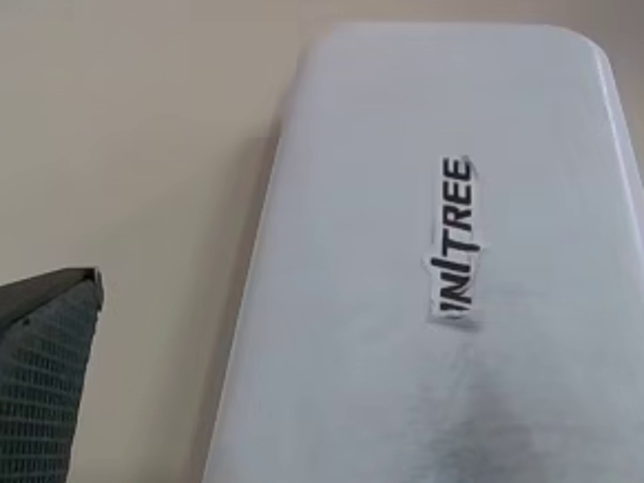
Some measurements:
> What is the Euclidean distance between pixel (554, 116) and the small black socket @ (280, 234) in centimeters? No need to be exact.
The camera can't see the small black socket from here.
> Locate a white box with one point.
(463, 402)
